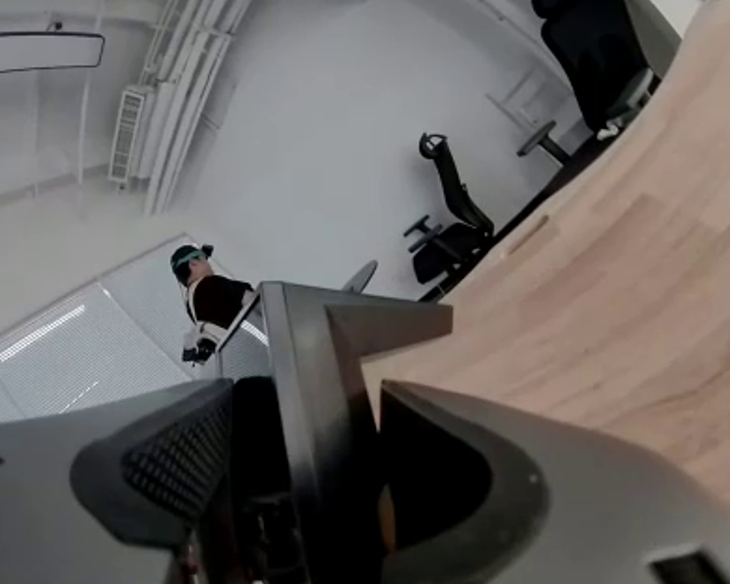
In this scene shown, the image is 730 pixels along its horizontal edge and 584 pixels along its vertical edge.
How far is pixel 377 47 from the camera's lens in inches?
63.49

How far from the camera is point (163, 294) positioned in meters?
2.117

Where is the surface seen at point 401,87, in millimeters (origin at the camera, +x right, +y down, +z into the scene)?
(325, -1433, 1733)

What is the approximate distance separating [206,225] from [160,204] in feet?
1.849

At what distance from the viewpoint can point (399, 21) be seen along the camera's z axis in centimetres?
148.1

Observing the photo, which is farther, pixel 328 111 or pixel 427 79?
pixel 328 111

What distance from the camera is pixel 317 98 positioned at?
1877 mm

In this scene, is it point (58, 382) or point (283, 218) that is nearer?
point (58, 382)

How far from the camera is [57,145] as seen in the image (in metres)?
1.294

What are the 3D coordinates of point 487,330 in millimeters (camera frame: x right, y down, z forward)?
(202, 65, 473)

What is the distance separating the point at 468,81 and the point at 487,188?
0.759 m

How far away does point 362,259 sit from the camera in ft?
8.062

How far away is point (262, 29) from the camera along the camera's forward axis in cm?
162.4

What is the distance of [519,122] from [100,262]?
11.386 ft

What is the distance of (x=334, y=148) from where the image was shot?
6.738 feet

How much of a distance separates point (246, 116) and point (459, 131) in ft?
5.881

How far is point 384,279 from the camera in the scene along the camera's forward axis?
2.501 meters

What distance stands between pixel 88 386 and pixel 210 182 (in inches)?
85.23

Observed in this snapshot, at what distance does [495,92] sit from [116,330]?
329.3 centimetres

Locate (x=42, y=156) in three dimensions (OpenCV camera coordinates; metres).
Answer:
(-2.653, -1.049, 1.224)

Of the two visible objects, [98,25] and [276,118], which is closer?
[98,25]
